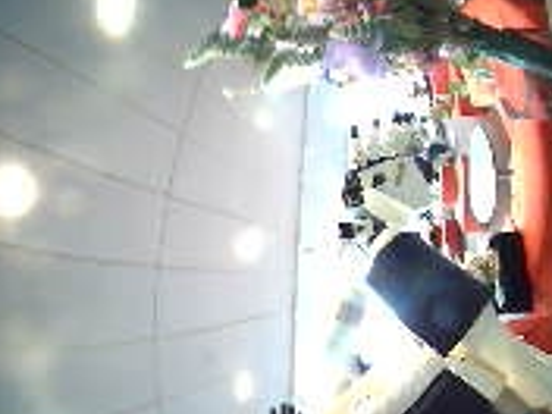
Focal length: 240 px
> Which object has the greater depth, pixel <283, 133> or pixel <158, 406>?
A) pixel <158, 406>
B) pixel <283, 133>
B)
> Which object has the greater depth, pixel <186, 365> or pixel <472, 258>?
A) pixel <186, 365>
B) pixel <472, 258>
A)
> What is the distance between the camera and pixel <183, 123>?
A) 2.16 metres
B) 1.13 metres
A)
